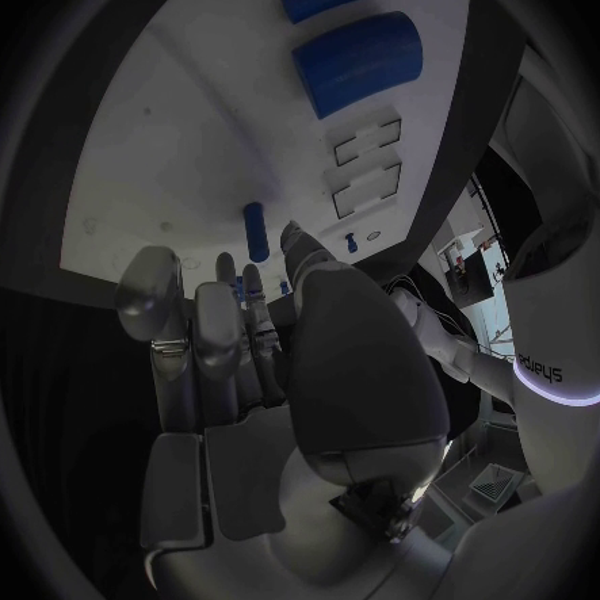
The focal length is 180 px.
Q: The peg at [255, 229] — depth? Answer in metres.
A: 0.134 m
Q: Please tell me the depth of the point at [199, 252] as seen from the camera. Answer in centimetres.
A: 18.6 cm
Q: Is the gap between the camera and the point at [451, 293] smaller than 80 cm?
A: no
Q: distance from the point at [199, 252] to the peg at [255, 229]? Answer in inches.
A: 3.7 in
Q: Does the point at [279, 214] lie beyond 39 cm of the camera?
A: no
